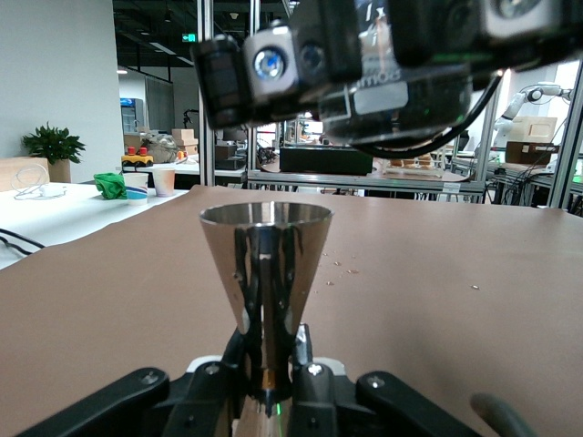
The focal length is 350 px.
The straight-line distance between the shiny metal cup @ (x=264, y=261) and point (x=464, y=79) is 10.9 cm.
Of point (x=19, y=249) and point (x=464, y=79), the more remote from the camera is point (x=19, y=249).
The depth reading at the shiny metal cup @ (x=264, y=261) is 10.6 cm.
